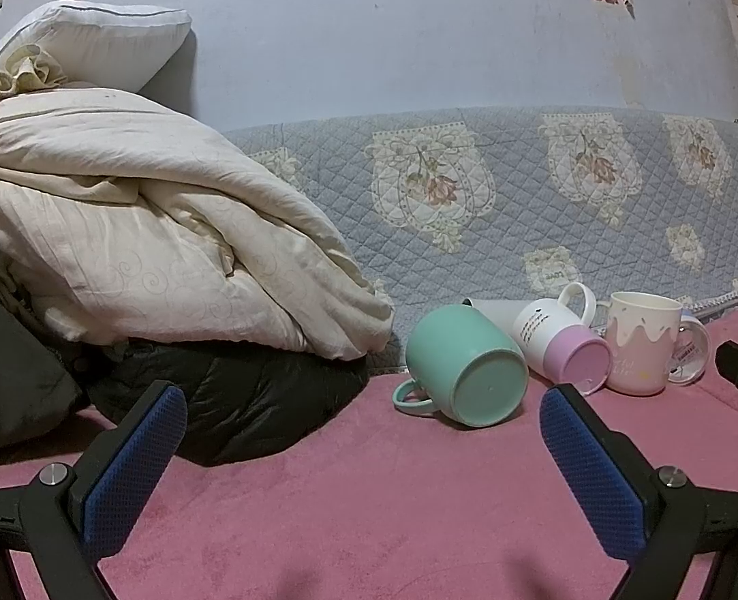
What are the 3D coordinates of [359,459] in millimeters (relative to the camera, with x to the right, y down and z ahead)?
(-7, 120, 301)

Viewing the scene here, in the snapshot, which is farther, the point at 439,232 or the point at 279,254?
the point at 439,232

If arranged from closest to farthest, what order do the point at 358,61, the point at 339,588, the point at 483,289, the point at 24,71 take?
the point at 339,588 < the point at 24,71 < the point at 483,289 < the point at 358,61

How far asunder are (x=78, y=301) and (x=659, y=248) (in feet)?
2.607

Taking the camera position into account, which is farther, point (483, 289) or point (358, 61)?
point (358, 61)

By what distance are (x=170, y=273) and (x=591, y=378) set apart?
0.388 metres

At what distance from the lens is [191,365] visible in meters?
0.296

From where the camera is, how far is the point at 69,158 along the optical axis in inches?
10.68

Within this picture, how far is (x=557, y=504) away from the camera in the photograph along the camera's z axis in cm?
22.4

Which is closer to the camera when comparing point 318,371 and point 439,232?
point 318,371

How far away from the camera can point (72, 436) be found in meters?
0.291

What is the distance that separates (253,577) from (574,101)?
0.856 metres

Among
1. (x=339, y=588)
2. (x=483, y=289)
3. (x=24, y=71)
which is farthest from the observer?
(x=483, y=289)

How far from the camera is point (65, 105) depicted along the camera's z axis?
0.960 ft

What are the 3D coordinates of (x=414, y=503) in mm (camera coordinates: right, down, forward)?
(29, 130, 245)

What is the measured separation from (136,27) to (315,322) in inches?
20.08

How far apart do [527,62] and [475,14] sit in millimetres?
136

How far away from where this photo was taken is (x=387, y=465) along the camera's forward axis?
0.958 feet

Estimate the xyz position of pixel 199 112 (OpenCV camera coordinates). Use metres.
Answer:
(-0.317, -0.344, 0.680)

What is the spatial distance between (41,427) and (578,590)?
1.192ft

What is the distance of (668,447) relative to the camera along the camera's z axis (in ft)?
0.849

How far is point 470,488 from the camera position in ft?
0.837

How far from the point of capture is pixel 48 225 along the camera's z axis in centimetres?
24.8
